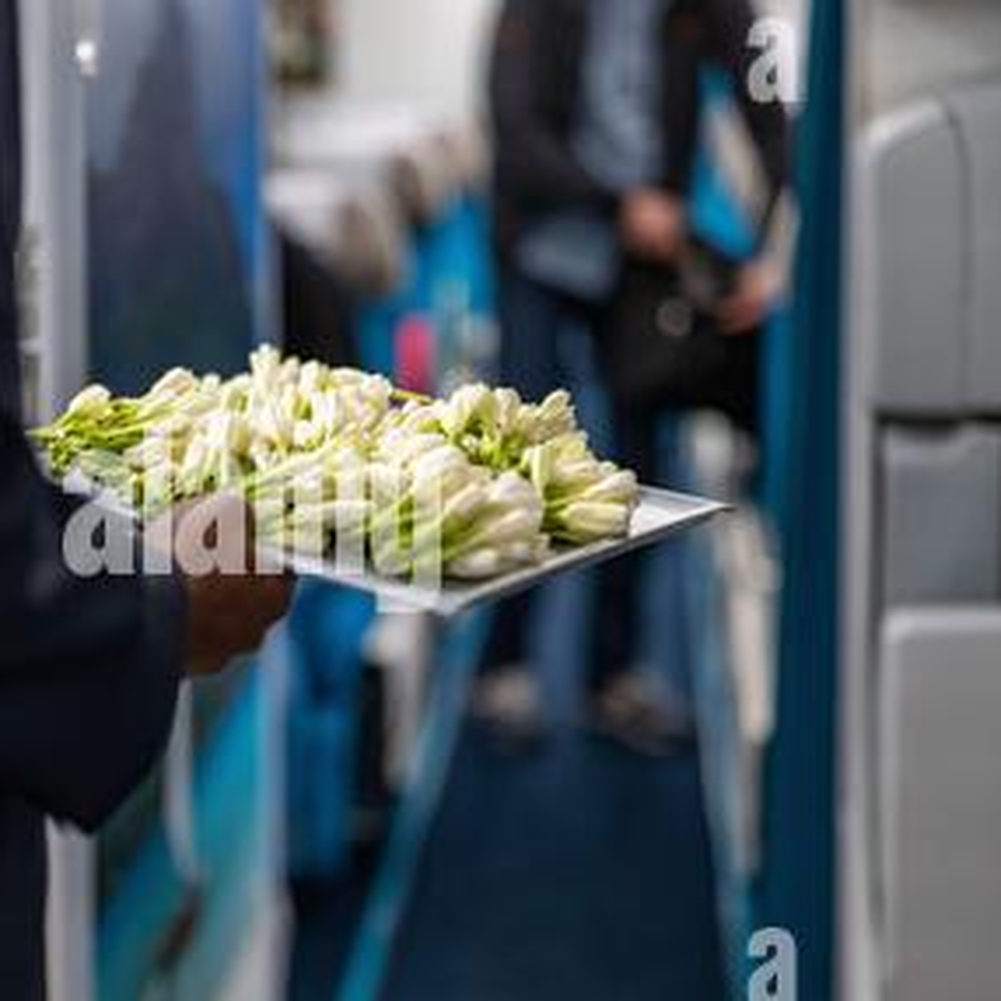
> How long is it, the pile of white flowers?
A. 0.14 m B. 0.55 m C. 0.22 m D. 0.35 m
D
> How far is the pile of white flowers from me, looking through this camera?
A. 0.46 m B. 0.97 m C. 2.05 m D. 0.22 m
C
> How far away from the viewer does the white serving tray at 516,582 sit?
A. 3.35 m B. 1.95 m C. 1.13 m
B
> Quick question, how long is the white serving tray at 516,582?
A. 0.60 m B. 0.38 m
B
